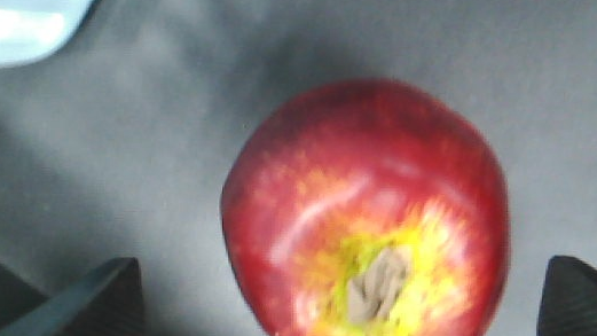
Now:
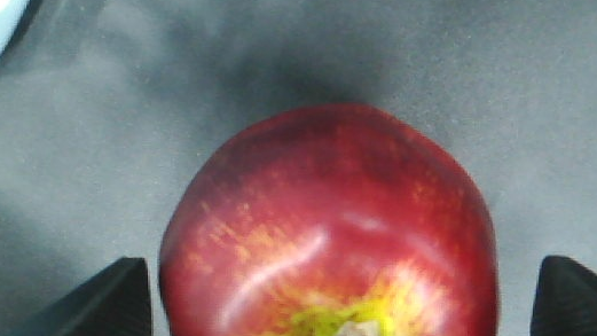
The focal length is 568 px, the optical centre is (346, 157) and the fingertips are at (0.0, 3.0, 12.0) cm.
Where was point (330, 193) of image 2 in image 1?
[373, 143]
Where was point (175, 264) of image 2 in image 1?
[242, 200]
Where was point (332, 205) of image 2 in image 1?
[375, 153]
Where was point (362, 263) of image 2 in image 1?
[399, 199]
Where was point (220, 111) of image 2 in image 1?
[263, 87]
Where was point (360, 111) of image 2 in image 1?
[394, 83]
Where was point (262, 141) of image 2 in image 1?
[312, 105]
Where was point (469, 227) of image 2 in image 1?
[487, 176]
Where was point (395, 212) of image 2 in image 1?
[426, 161]
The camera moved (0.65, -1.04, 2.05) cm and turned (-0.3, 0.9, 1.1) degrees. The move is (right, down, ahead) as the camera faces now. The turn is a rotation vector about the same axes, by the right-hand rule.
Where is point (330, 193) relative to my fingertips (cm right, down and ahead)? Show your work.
In image 1: (373, 143)
Lens distortion: small
Corrected for the turn = (373, 143) rotated by (0.3, -0.9, -1.1) degrees = (364, 140)
Disparity in y = 140 - 193 = -53 px
Pixels from centre = 140 - 157 = -17 px
Depth = (focal length * move down - pixels from centre * move ahead) / disparity = (568 * (-1.04) - (-17) * 2.05) / (-53) = (-590.72 - (-34.85)) / (-53) = -555.87 / (-53) = 10.5 cm
Right of the camera = (x - centre x) * depth / focal length = (330 - 346) * 10.5 / 568 = -0.3 cm
Down from the camera = (y - centre y) * depth / focal length = (193 - 157) * 10.5 / 568 = 0.7 cm
From the fingertips = (right, down, depth) - fingertips = (-0.3, 0.7, 10.5) - (0.0, 3.0, 12.0) = (-0.3, -2.3, -1.5) cm
If I closed now, would that point be between the fingertips? no
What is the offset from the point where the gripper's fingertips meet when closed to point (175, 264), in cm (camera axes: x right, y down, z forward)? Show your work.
In image 1: (242, 200)
Lens distortion: small
Corrected for the turn = (242, 200) rotated by (0.3, -0.9, -1.1) degrees = (234, 199)
Disparity in y = 199 - 264 = -65 px
Pixels from centre = 199 - 157 = 42 px
Depth = (focal length * move down - pixels from centre * move ahead) / disparity = (568 * (-1.04) - 42 * 2.05) / (-65) = (-590.72 - 86.1) / (-65) = -676.82 / (-65) = 10.4 cm
Right of the camera = (x - centre x) * depth / focal length = (175 - 346) * 10.4 / 568 = -3.1 cm
Down from the camera = (y - centre y) * depth / focal length = (264 - 157) * 10.4 / 568 = 2.0 cm
From the fingertips = (right, down, depth) - fingertips = (-3.1, 2.0, 10.4) - (0.0, 3.0, 12.0) = (-3.1, -1.0, -1.6) cm
If I closed now, would that point be between the fingertips? maybe
